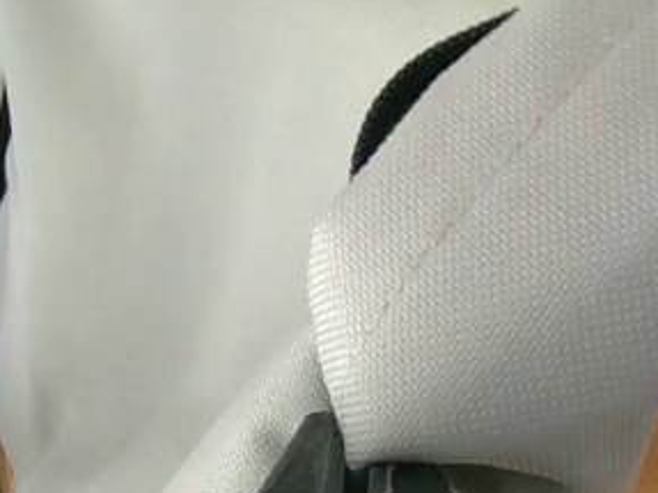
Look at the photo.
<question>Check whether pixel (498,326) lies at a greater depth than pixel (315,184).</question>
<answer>No.</answer>
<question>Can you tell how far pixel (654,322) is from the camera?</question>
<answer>Approximately 5.0 in.</answer>
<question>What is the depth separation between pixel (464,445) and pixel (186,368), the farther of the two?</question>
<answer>6.6 in, approximately.</answer>
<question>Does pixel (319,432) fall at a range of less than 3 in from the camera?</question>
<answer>No.</answer>
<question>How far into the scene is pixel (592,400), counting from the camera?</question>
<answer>5.0 in.</answer>
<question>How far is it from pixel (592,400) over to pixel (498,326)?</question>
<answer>0.7 in or so.</answer>
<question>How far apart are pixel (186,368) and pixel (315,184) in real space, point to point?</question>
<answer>I'd say 3.0 in.</answer>
